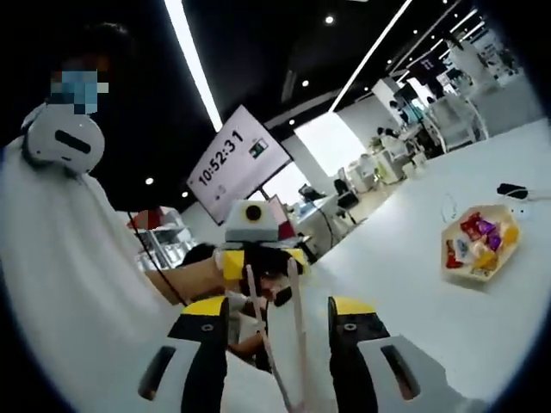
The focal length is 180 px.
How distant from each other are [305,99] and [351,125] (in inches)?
81.68

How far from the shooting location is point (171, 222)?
117.76 inches

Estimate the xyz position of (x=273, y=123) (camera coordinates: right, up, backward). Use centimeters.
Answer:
(-12.9, 220.1, -406.2)

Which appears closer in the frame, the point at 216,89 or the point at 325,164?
the point at 216,89

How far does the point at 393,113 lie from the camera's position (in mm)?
4520

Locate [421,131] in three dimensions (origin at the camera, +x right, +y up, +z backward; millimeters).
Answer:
(3058, 1770, -2709)

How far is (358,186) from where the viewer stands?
4.528 meters

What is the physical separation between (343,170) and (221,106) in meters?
2.404

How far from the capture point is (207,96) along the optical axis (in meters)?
1.711

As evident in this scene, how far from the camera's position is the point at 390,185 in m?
3.534

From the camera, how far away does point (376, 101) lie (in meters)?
4.979

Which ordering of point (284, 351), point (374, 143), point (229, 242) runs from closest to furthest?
point (229, 242)
point (284, 351)
point (374, 143)

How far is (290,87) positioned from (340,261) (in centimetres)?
389.7

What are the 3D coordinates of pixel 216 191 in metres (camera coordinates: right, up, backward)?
(-0.339, 0.122, -0.951)

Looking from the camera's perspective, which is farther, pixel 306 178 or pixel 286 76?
pixel 306 178

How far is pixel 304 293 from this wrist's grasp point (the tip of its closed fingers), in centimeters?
50.9

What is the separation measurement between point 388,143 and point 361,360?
3.673m

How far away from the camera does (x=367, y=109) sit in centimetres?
500.5

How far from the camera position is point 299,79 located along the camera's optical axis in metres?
3.180

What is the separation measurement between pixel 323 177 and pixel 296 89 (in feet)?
8.277

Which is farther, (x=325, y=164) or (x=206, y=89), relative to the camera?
(x=325, y=164)

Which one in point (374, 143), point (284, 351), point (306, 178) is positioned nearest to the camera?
point (284, 351)

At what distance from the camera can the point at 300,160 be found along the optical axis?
5.033 m

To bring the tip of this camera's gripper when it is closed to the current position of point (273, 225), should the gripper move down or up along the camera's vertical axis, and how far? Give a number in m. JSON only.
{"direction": "up", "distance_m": 0.038}

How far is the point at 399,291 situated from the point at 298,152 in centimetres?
513.4

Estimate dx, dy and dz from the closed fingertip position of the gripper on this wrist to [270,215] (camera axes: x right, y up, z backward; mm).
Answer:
(-23, 53, -136)

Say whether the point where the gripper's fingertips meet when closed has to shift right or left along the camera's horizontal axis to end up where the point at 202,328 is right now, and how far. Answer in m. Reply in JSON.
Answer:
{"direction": "left", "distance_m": 0.047}
